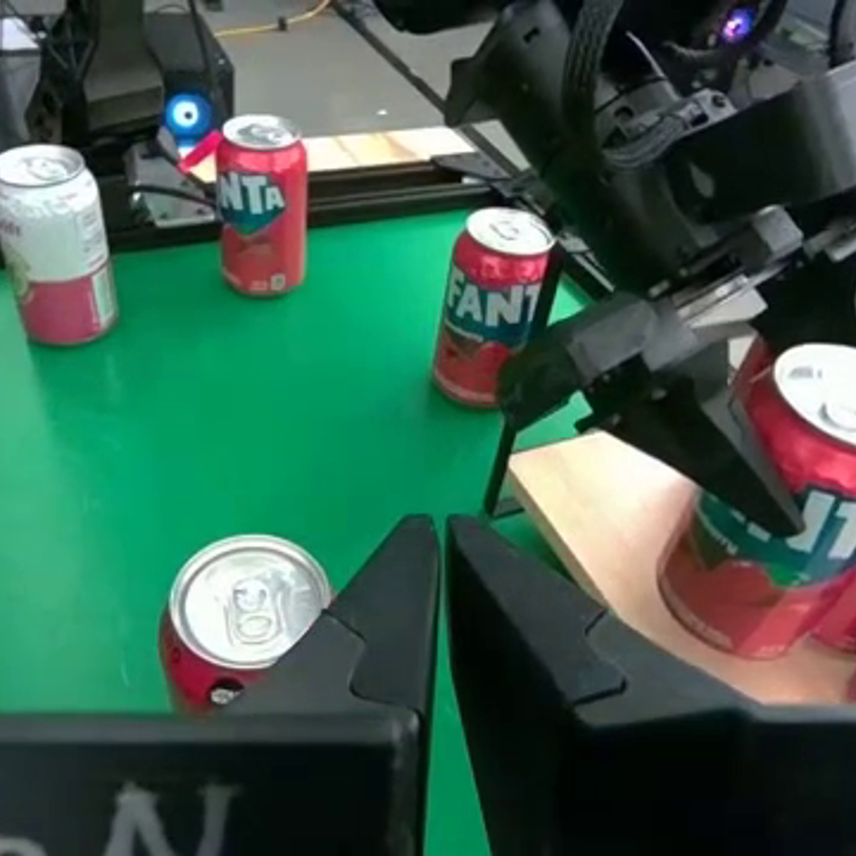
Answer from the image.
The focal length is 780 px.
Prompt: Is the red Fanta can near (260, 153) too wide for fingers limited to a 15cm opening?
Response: no

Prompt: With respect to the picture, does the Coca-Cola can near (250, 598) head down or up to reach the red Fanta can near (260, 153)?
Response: up

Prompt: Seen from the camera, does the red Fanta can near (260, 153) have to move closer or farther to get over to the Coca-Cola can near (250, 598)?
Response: closer

